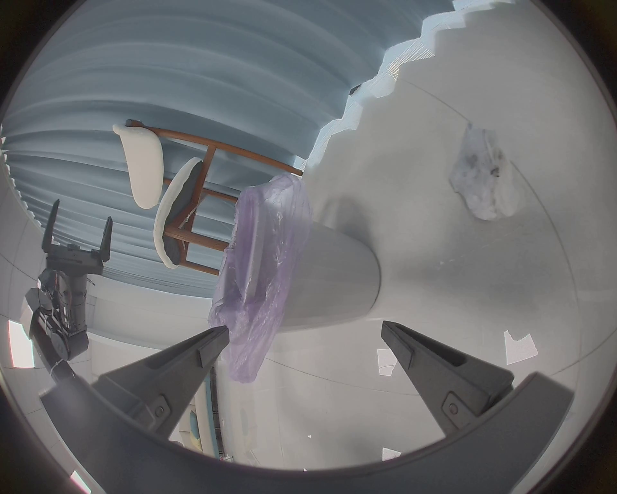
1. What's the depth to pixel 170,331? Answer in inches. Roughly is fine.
Roughly 99 in from the viewpoint.
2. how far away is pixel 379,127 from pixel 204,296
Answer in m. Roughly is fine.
Close to 3.58 m.
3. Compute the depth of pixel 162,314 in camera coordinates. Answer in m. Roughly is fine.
About 2.51 m.
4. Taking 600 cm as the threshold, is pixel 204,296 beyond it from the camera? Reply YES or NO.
NO.
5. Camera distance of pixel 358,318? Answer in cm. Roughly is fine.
Looks like 29 cm.
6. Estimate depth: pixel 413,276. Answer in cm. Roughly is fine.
Maybe 24 cm.
